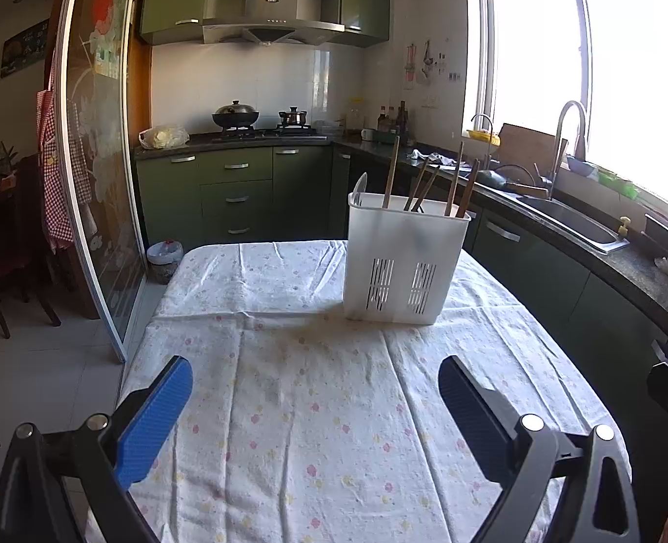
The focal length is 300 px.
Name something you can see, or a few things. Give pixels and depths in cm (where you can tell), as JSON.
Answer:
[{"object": "sliding glass door", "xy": [97, 176]}, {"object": "wok", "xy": [235, 116], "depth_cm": 170.6}, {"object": "white plastic utensil holder", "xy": [403, 262], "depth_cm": 35.2}, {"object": "white spoon", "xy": [360, 185]}, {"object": "floral cloth", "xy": [297, 420], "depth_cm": 26.2}]

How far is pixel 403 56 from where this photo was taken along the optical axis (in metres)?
1.743

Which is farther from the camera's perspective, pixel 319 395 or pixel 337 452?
pixel 319 395

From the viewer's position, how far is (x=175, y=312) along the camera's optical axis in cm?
37.9

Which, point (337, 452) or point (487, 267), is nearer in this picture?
point (337, 452)

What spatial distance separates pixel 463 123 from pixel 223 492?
1871 millimetres

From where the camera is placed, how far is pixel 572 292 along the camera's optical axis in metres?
0.573

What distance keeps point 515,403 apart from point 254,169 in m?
1.838

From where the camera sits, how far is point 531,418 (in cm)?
6.6

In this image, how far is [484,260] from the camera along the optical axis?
34.26 inches

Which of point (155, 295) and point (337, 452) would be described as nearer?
point (337, 452)

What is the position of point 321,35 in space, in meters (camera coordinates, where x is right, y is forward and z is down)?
(-0.055, 1.674, -1.700)

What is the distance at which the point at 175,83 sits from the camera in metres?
1.702

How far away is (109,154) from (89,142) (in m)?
0.250

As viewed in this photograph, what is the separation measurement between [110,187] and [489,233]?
1.622 m

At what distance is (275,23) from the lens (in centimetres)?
141.3

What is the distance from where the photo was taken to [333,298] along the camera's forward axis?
445 mm

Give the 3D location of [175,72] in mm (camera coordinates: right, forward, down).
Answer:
(-1155, 1651, -1510)
